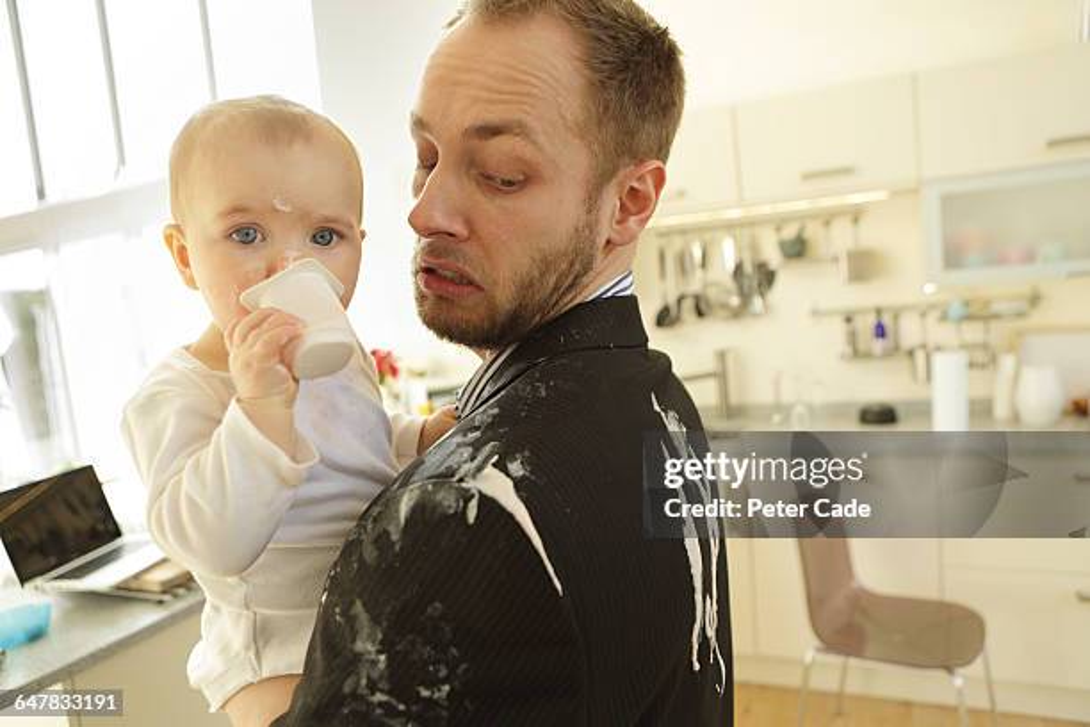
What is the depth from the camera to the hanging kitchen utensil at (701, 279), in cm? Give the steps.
Opposite edges: (698, 239), (702, 318)
Real size across the view: about 35.0 cm
Apparent size = sqrt((702 - 698)^2 + (318 - 239)^2) = 79 px
Focal length: about 790 px
Distance = focal length * real size / apparent size = 790 * 35.0 / 79 = 350.0 cm
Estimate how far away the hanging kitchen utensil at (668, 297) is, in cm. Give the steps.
Opposite edges: (665, 243), (665, 328)
Real size across the view: about 38.4 cm
Apparent size = 328 - 243 = 85 px
Distance = focal length * real size / apparent size = 790 * 38.4 / 85 = 356.9 cm
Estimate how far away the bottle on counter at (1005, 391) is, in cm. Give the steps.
Opposite edges: (1007, 351), (1003, 422)
Real size across the view: about 26.5 cm
Apparent size = sqrt((1007 - 1003)^2 + (422 - 351)^2) = 71 px
Distance = focal length * real size / apparent size = 790 * 26.5 / 71 = 294.9 cm
